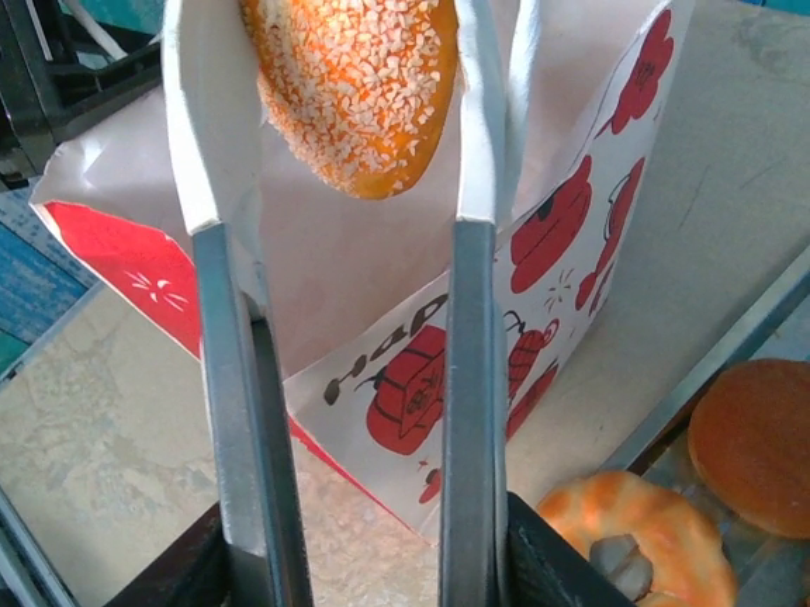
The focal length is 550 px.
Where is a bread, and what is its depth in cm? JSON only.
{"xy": [357, 73], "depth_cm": 11.1}
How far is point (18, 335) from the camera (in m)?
0.546
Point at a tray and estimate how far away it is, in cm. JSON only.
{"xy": [771, 565], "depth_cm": 29.3}
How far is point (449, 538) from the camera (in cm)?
7.4
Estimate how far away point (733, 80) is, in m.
0.435
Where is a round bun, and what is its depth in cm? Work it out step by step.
Position in the image: (748, 432)
Opposite edges: (748, 361), (748, 521)
Size in the image = 521 - 361 = 160 px
True size ≈ 8.7 cm
Distance from the camera = focal length × true size / size in the image = 550 × 8.7 / 160 = 29.9 cm
